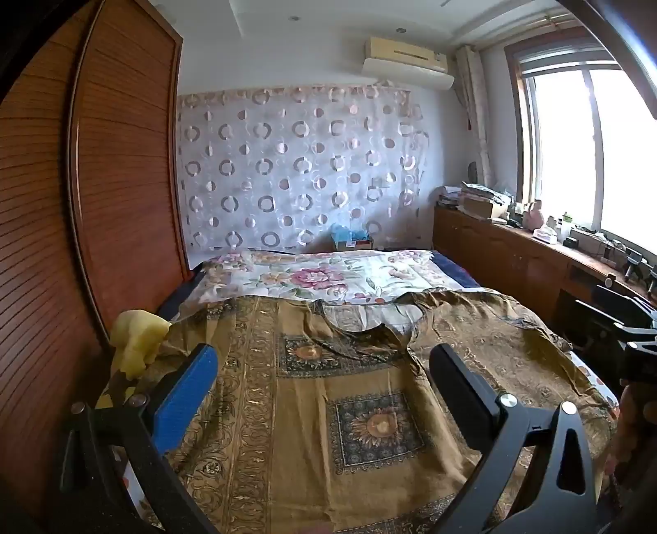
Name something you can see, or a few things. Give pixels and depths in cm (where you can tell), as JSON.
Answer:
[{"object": "cluttered wooden counter", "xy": [534, 246], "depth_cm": 111.6}, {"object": "floral bedsheet", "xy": [311, 279], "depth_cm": 120.8}, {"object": "yellow cloth", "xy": [136, 341], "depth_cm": 41.0}, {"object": "gold-brown patterned garment", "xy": [328, 410], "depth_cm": 25.5}, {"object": "wooden wardrobe", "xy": [102, 185]}]

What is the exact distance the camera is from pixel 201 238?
2.033 meters

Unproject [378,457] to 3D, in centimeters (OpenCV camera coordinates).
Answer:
(5.4, 17.2, 19.6)

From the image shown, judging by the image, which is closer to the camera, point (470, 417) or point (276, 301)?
point (470, 417)

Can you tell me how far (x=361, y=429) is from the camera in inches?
9.05

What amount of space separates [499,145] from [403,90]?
3.171ft

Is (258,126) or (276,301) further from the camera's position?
(258,126)

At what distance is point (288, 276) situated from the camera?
124.2 centimetres

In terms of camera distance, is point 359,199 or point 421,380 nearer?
point 421,380

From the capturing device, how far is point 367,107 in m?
1.763

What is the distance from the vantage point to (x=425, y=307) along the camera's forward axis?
18.27 inches

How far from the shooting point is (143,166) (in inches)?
30.27

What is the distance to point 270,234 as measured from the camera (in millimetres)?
2101

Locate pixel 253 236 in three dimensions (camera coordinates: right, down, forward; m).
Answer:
(-0.585, -0.351, 2.089)

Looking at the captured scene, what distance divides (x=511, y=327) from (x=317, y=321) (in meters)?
0.359

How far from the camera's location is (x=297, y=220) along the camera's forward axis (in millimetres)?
2088

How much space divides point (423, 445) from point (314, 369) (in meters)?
0.168

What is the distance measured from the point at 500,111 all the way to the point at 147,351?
2619 mm
